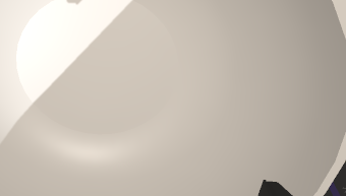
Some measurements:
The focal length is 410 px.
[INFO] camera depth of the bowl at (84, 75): 16.5 centimetres.
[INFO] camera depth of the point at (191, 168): 17.9 centimetres.
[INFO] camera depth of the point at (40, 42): 15.5 centimetres.
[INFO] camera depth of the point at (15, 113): 17.0 centimetres.
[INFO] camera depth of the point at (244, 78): 15.7 centimetres.
